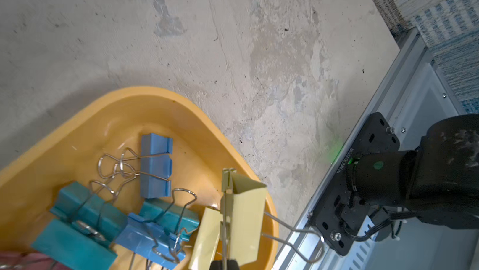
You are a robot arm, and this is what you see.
the blue binder clip near 145,238 real-world length ... 5.2 centimetres
